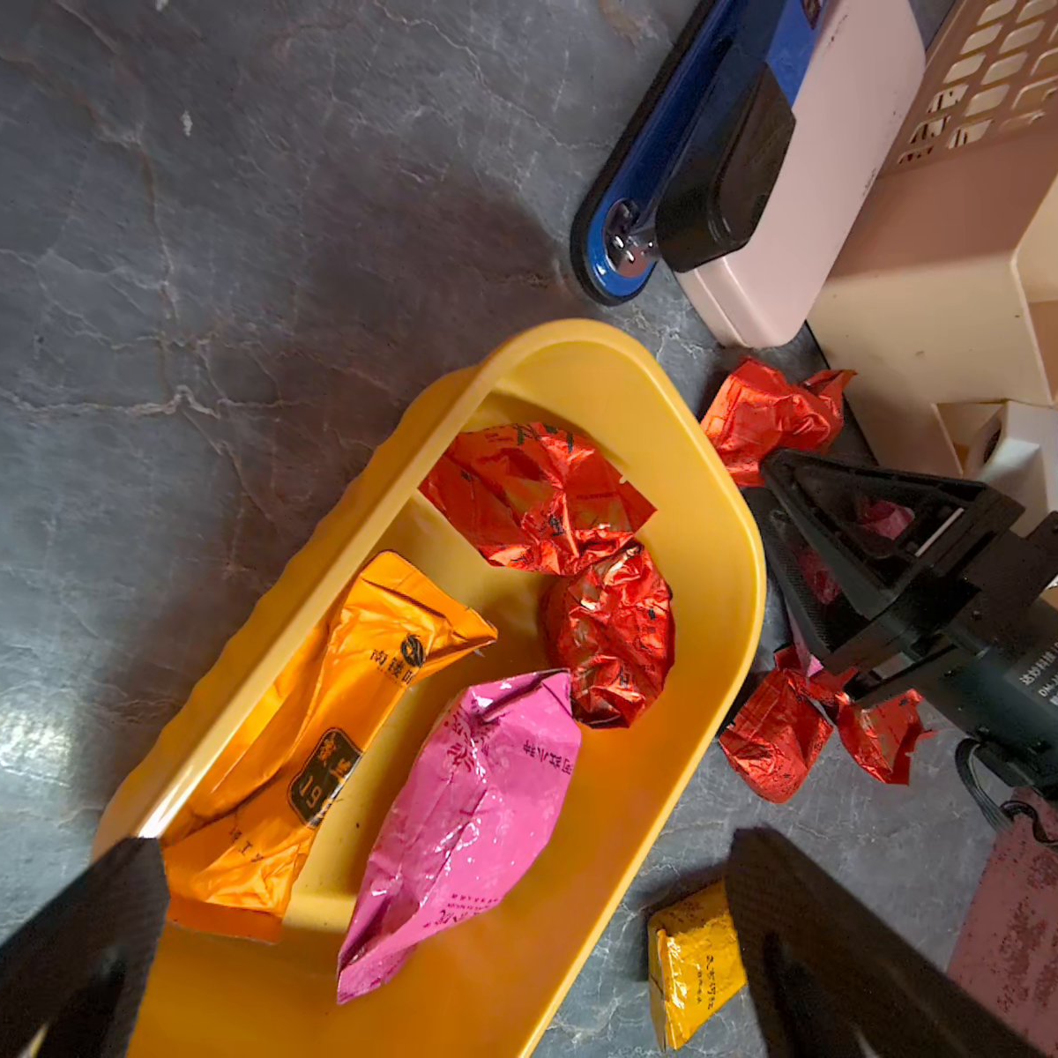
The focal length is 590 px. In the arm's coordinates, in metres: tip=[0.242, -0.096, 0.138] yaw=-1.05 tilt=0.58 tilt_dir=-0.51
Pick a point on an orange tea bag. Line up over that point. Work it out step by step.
Orange tea bag: pixel (330, 726)
Where the gripper would land: (286, 647)
Error right in the picture: about 0.012 m
Error up in the picture: about -0.027 m
Picture right, in the arm's axes = (cos(yaw), sin(yaw)) = (cos(-1.05), sin(-1.05)) = (0.498, -0.867)
Picture up, in the arm's axes = (-sin(yaw), cos(yaw)) = (0.867, 0.498)
Move = error right * picture right + error up * picture up = 0.012 * (0.498, -0.867) + (-0.027) * (0.867, 0.498) = (-0.017, -0.024) m
Goal = tip + move = (0.242, -0.096) + (-0.017, -0.024) = (0.225, -0.120) m
Length of the move = sqrt((-0.017)^2 + (-0.024)^2) = 0.029 m
Already lined up (within 0.02 m)? 0.029 >= 0.02, so no
